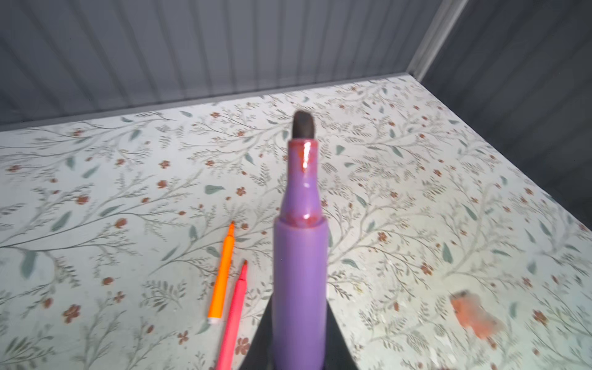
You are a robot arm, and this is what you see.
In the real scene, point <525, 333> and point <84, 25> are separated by 789 millimetres, point to point.
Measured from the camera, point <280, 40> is 473 millimetres away.
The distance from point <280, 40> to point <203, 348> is 541 millimetres.
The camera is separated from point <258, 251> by 301 millimetres.
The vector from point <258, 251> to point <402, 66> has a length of 712 millimetres.
